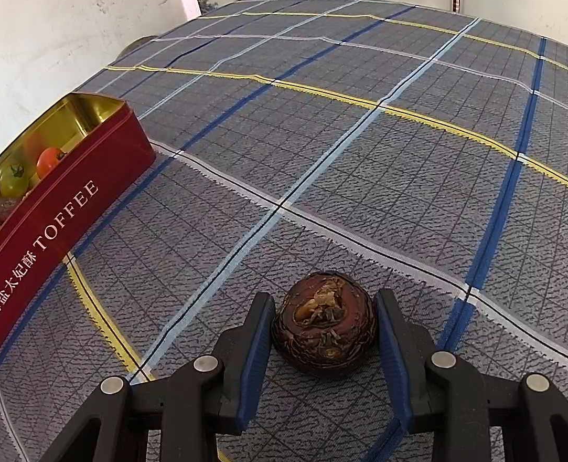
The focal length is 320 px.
Query: Depth reading at pixel (485, 389), in cm? Use a full sentence.
Result: The distance between the lens and pixel (485, 389) is 6 cm.
Query: What is the depth value of pixel (272, 210), in cm? Use a full sentence.
Result: The range from the camera to pixel (272, 210) is 17 cm.
Query: Is pixel (299, 317) more remote from the camera than pixel (512, 13)?
Result: No
Query: camera to pixel (209, 367) distance pls
[cm] Use a full sentence.
Result: The distance between the lens and pixel (209, 367) is 8 cm.
Query: Estimate how far from the lens pixel (298, 36) is. [cm] Use a full sentence.
Result: From the look of it, pixel (298, 36) is 34 cm from the camera.
Query: How distant is pixel (299, 317) from pixel (209, 367), in cm? Use a full sentence.
Result: The direct distance between pixel (209, 367) and pixel (299, 317) works out to 4 cm.
Query: Give me the direct distance from pixel (407, 214) to pixel (298, 36). [cm] Use a full sentence.
Result: A string stretched from pixel (407, 214) to pixel (298, 36) would measure 30 cm.
Query: How much distance separates the camera from pixel (407, 214), in cm? Use a full sentence.
Result: From the lens, pixel (407, 214) is about 15 cm away.
